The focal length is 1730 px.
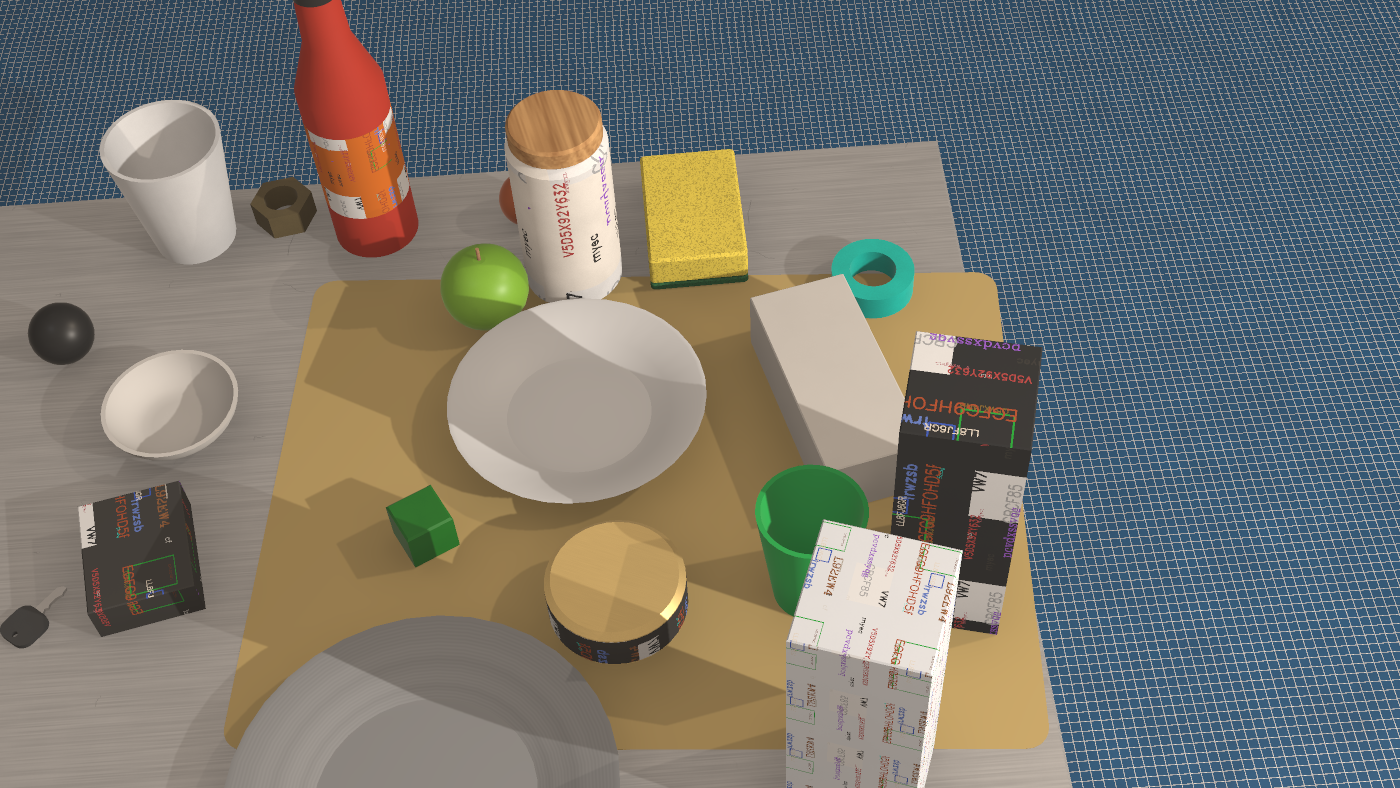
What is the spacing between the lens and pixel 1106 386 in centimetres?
222.3

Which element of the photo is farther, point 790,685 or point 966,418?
point 966,418

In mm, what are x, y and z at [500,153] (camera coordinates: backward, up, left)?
(-2534, 353, 293)

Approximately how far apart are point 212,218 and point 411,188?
14.8 centimetres

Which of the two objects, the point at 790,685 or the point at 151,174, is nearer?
the point at 790,685

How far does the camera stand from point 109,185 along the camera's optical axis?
2524 mm

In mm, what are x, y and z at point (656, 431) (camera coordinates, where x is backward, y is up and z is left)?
(-1124, -24, 28)

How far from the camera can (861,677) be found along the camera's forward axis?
0.803m

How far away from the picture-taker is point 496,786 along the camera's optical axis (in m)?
0.977

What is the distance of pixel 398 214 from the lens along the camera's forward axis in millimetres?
1222

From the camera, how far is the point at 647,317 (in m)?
1.166

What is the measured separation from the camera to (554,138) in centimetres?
109.5

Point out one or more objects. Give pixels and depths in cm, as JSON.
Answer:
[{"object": "cube", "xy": [423, 526], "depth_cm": 105.6}, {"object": "box", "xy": [830, 381], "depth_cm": 109.4}]

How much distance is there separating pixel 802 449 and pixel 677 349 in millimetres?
114

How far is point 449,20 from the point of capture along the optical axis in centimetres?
272.5

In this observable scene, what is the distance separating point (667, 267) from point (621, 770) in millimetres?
367

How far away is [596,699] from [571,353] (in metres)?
0.272
